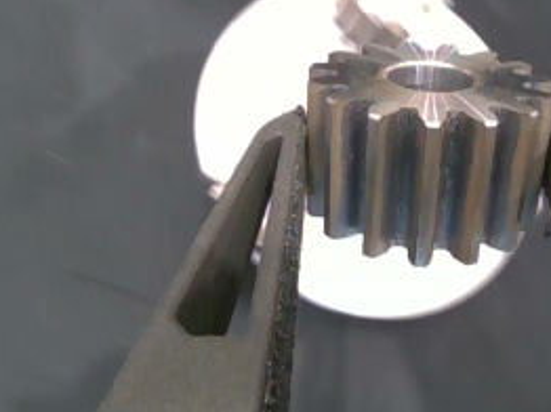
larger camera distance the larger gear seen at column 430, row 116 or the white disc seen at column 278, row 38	the white disc
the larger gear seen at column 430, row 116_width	3.9 cm
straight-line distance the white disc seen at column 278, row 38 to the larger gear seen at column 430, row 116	17.6 cm
